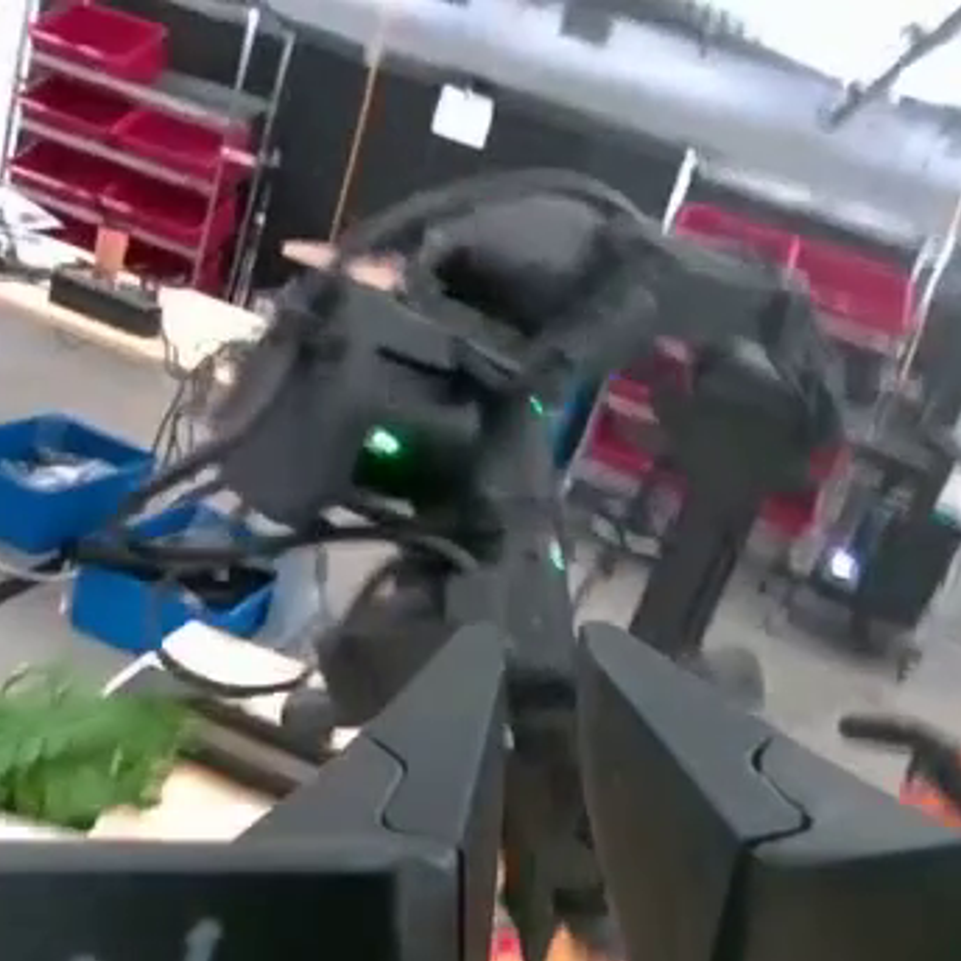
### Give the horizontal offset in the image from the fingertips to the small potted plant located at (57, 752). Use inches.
8.8 in left

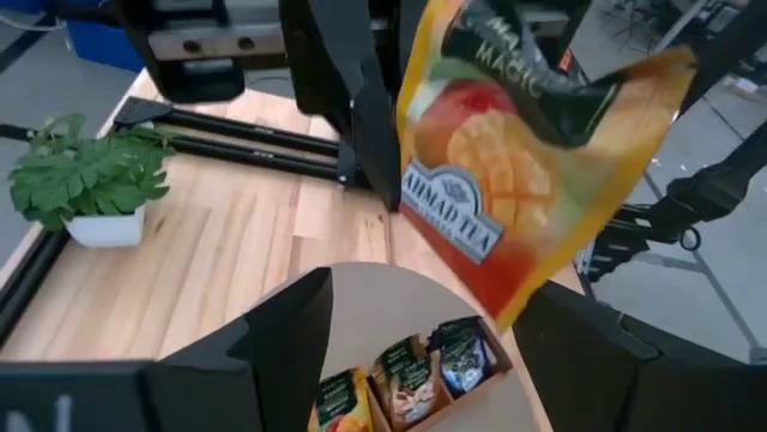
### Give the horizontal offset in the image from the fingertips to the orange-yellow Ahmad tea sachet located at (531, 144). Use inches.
0.8 in right

